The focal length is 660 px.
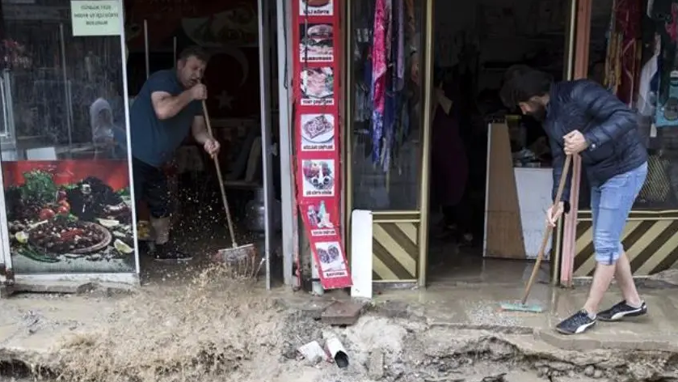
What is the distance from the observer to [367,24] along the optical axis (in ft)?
15.9

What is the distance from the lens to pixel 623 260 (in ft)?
14.9

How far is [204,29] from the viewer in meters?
8.28

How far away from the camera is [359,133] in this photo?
503 cm

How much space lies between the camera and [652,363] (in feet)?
14.1

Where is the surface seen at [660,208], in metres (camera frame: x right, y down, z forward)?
(2.58, 0.14, 5.39)

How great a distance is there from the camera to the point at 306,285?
16.8 ft

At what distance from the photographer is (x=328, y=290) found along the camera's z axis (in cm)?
496

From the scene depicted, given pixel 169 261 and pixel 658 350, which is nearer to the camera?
pixel 658 350

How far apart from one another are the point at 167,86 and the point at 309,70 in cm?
142

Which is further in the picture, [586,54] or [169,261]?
[169,261]

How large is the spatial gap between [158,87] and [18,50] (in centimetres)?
107

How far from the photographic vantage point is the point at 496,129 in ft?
19.6

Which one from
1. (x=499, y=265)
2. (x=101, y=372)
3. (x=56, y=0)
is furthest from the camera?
(x=499, y=265)

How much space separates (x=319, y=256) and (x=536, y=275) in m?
1.90

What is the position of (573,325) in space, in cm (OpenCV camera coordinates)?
(154, 88, 438)

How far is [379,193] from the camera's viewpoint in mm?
5131

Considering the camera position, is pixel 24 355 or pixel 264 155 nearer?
pixel 24 355

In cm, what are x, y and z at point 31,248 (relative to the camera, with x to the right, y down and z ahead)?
(-242, 45, 515)

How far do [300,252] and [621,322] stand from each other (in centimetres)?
233

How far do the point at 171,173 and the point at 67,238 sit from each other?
1.75 m

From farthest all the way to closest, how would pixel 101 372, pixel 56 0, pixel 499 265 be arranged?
pixel 499 265 → pixel 56 0 → pixel 101 372

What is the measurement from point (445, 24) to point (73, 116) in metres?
5.44
